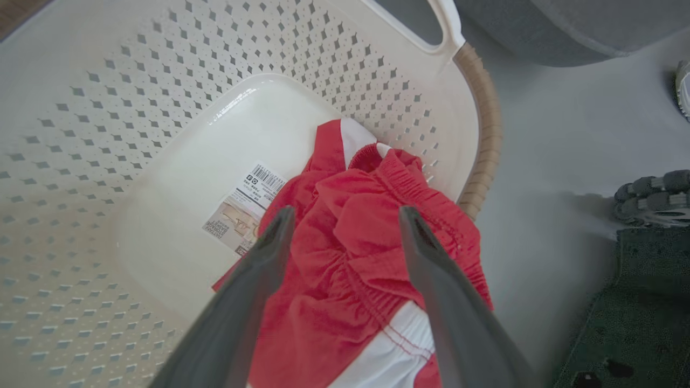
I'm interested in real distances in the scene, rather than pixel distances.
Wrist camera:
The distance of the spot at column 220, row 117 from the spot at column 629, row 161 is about 23.8 in.
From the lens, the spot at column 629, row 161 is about 15.7 in away.
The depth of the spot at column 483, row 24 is 10.1 in.
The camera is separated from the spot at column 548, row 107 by 14.6 in.
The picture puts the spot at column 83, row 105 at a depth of 6.2 in.
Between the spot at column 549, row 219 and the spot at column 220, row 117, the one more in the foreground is the spot at column 220, row 117.
